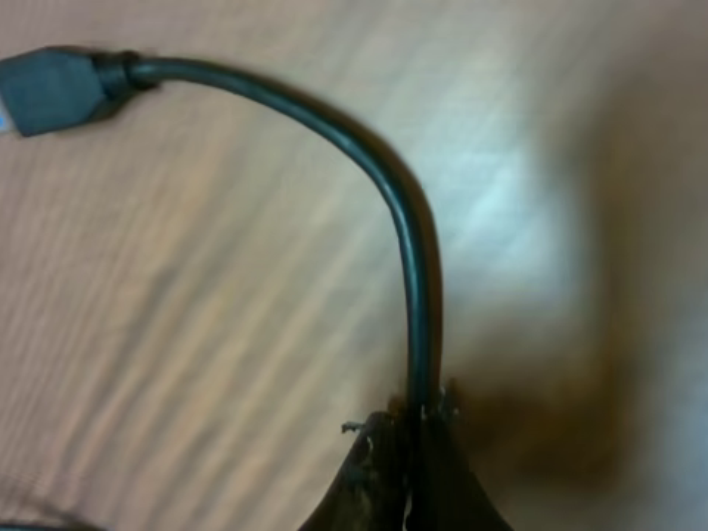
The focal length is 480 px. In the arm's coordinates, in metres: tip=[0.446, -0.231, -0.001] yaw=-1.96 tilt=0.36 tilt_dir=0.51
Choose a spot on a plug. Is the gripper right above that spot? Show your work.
Plug: pixel (53, 89)
Where the gripper would land: (421, 429)
Offset right in the image: about -0.082 m
Offset up in the image: about 0.069 m
Image right, in the arm's axes = (cos(yaw), sin(yaw)) = (cos(-1.96), sin(-1.96)) = (-0.379, -0.925)
Image up, in the arm's axes = (-sin(yaw), cos(yaw)) = (0.925, -0.379)
Move = offset right * image right + offset up * image up = -0.082 * (-0.379, -0.925) + 0.069 * (0.925, -0.379) = (0.095, 0.050) m
Goal = tip + move = (0.446, -0.231) + (0.095, 0.050) = (0.541, -0.181) m
Distance to move = sqrt(0.095^2 + 0.050^2) = 0.107 m
Lined up (within 0.02 m)? 0.107 >= 0.02, so no
